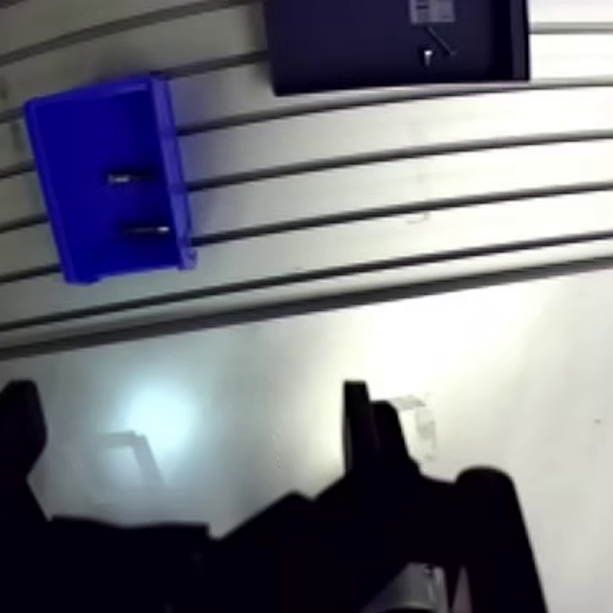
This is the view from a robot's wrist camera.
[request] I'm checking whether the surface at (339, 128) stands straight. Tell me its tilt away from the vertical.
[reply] about 90 deg
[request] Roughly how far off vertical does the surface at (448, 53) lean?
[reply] about 88 deg
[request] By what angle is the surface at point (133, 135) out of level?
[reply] about 2 deg
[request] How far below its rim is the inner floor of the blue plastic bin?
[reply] about 73 mm
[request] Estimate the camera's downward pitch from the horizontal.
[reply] about 66 deg
